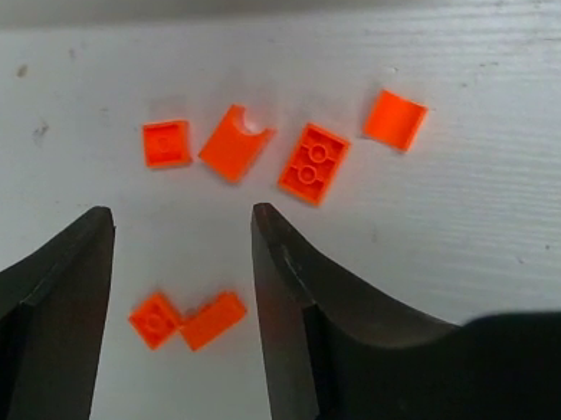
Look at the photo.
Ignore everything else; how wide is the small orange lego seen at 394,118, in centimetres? ~1.6 cm.
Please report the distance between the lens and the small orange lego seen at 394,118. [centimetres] ~18.7 cm.
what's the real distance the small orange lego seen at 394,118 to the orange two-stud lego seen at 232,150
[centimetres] ~5.5 cm.
